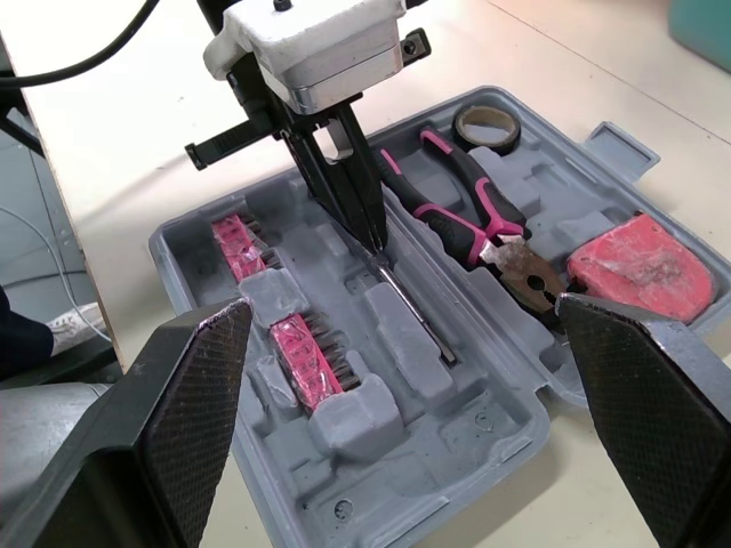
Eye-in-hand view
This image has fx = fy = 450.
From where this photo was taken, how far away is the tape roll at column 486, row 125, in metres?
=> 0.302 m.
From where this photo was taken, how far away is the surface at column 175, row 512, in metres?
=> 0.063 m.
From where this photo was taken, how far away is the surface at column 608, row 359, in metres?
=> 0.081 m.
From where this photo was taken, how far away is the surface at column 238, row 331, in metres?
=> 0.095 m.
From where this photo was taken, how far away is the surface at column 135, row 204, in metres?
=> 0.289 m.
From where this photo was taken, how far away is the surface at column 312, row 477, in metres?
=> 0.184 m.
